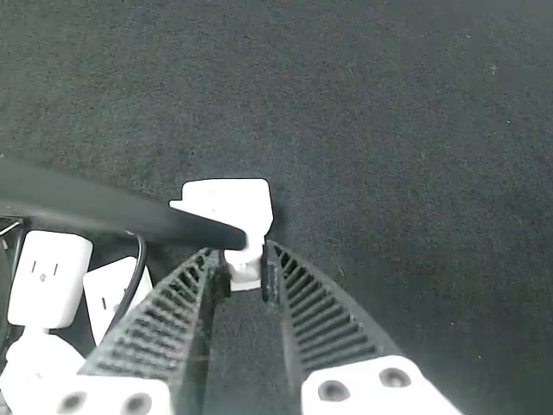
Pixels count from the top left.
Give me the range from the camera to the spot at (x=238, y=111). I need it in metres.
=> About 0.268 m from the camera.
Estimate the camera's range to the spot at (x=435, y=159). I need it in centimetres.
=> About 24.5 cm.
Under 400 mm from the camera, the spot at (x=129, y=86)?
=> yes
